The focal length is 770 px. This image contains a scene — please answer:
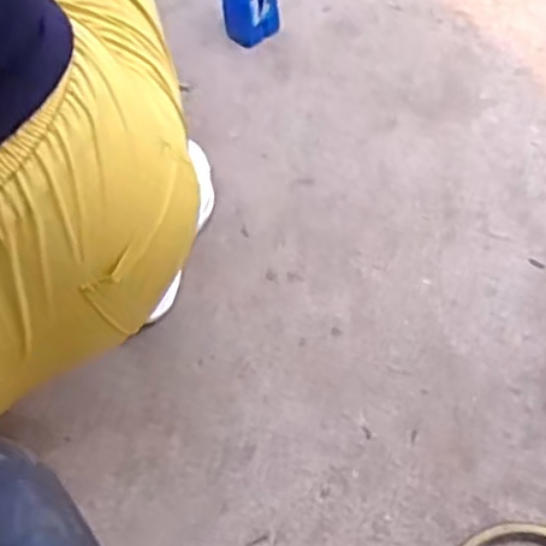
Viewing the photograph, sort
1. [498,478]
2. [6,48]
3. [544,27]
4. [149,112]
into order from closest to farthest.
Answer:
[6,48] < [149,112] < [498,478] < [544,27]

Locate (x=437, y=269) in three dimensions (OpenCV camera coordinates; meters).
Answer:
(0.179, -0.003, 0.834)

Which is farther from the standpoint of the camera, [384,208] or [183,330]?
[384,208]

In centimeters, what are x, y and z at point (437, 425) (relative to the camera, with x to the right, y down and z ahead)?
(15.9, 14.8, 72.9)

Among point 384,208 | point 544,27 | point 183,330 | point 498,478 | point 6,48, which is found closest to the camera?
point 6,48

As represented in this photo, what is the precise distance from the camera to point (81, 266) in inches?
20.65

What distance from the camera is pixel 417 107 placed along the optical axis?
995 mm

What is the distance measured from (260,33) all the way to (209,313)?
44.1cm

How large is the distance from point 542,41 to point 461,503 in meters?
0.664

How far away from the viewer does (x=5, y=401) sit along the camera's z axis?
0.589 m

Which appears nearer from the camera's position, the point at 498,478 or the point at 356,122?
the point at 498,478

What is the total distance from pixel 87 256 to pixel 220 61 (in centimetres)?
59.4

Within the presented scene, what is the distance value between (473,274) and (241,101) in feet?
1.233

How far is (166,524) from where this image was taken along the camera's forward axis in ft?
2.255

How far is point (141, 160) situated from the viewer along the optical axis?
53.0 cm

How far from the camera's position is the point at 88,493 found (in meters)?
0.704

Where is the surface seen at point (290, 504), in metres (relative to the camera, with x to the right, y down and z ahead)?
(0.016, 0.212, 0.694)

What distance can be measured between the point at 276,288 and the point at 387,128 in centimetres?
27.7

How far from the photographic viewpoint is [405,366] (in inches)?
30.35

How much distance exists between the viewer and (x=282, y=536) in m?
0.677

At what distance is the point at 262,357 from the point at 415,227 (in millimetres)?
236

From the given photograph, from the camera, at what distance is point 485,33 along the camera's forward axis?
41.97 inches

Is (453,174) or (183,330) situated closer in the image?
(183,330)
